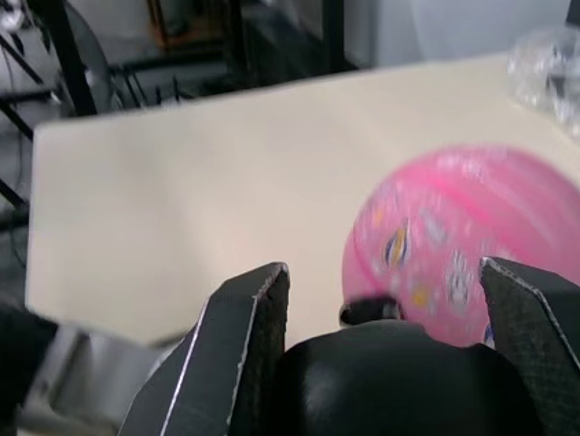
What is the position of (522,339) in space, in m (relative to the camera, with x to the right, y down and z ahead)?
(0.035, 0.018, 0.077)

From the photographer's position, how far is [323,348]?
0.276 feet

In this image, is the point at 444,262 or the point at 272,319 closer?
the point at 272,319

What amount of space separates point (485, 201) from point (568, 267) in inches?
2.16

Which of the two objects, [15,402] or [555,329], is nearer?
[555,329]

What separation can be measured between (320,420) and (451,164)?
0.855ft

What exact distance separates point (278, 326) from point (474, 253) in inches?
8.15

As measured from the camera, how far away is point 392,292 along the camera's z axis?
0.29 metres

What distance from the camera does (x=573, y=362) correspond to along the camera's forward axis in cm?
6.1

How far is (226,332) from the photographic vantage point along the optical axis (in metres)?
0.07

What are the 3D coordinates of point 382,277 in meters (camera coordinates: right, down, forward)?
(0.052, 0.033, 0.296)

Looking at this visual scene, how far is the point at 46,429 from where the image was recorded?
283mm

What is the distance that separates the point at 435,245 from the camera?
11.07 inches

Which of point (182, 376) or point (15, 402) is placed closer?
point (182, 376)

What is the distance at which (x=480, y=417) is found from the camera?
0.07 meters

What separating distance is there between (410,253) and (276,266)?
0.20 meters

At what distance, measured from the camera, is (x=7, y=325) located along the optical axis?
0.28 metres

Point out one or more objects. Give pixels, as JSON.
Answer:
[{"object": "ball", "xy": [483, 249]}]
